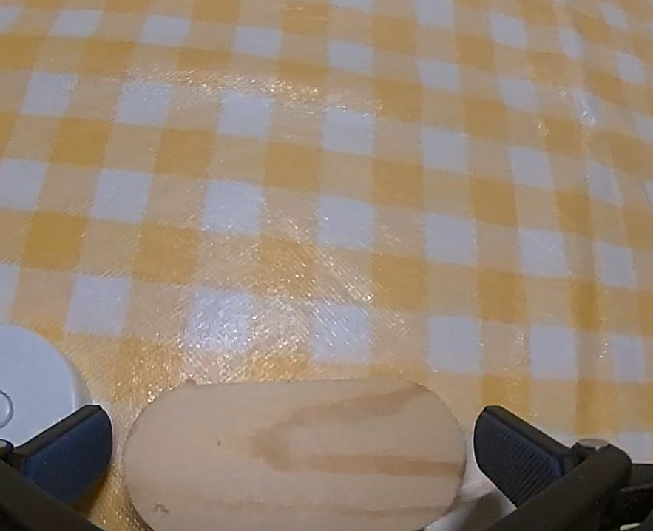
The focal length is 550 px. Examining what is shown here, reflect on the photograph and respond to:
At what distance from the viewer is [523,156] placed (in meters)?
0.22

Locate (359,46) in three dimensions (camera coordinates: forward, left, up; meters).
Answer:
(0.226, -0.015, 0.094)

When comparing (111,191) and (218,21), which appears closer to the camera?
(111,191)

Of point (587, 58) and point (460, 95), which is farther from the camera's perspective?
point (587, 58)

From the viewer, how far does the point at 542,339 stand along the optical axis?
0.633ft

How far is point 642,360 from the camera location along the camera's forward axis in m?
0.20

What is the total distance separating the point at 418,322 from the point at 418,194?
50mm

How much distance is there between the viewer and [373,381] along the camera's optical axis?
0.554 ft

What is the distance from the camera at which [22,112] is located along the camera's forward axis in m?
0.18

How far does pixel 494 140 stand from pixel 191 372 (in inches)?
6.03

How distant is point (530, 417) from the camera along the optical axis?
18.0 centimetres

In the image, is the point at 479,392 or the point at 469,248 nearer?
the point at 479,392

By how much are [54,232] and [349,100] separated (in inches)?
4.85

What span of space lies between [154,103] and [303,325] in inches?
4.00

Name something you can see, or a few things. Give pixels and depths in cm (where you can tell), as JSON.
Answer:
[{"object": "white round disc", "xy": [1, 394], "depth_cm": 13.8}, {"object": "pale oval wooden block", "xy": [294, 470]}]

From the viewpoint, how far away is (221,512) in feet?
0.48

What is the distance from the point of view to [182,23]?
212 mm

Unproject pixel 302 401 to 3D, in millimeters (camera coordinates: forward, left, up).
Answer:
(163, 7, -41)
